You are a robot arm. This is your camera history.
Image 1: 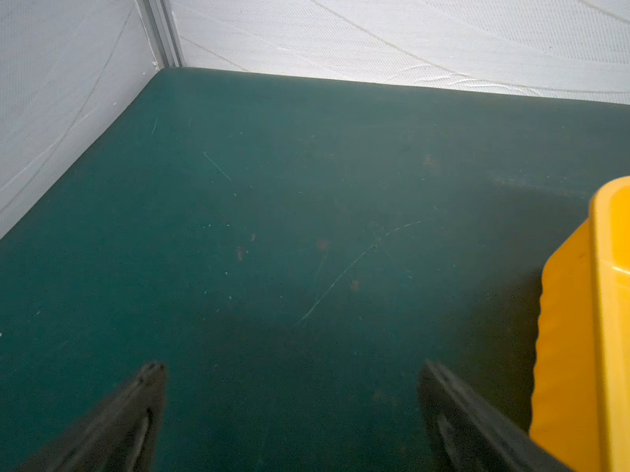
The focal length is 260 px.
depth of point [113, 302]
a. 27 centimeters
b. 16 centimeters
b. 16 centimeters

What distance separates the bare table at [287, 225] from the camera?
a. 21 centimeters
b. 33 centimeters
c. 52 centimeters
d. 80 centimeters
a. 21 centimeters

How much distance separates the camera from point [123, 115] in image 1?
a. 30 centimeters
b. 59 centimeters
a. 30 centimeters

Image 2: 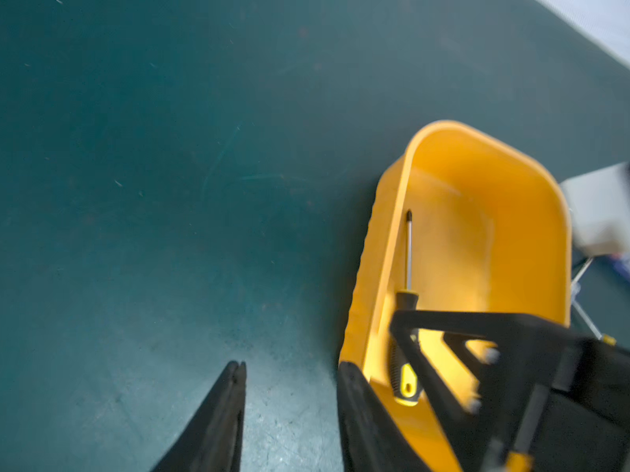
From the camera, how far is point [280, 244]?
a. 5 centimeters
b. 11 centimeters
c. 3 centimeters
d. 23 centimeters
d. 23 centimeters

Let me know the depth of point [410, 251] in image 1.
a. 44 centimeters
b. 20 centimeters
b. 20 centimeters

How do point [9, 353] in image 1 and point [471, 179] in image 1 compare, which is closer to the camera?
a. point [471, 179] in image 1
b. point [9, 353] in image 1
b. point [9, 353] in image 1

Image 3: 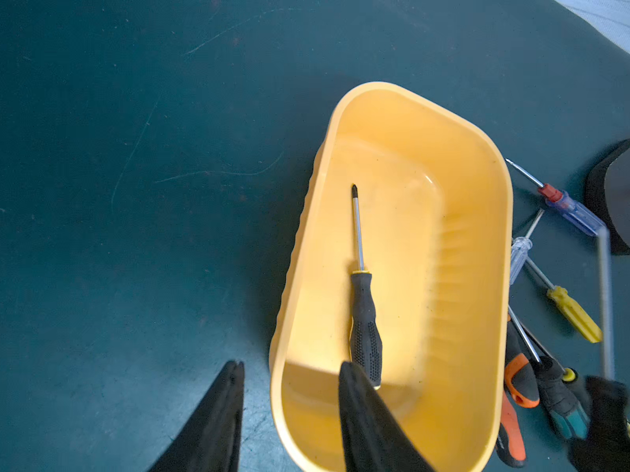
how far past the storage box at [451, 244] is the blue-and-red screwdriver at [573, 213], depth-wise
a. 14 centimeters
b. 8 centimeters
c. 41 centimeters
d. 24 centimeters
b. 8 centimeters

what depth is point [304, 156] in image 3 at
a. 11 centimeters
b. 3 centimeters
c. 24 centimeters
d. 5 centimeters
c. 24 centimeters

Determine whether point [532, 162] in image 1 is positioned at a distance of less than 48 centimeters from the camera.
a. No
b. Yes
b. Yes

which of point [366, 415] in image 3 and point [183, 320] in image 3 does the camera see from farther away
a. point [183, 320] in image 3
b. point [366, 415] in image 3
a. point [183, 320] in image 3

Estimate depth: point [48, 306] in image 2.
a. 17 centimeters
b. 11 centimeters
a. 17 centimeters

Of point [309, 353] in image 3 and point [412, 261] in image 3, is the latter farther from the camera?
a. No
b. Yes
b. Yes

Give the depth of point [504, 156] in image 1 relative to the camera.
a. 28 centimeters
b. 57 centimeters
a. 28 centimeters

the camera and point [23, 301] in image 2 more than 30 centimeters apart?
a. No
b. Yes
a. No

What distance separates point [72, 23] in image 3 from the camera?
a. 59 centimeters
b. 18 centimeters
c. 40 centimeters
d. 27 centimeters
b. 18 centimeters

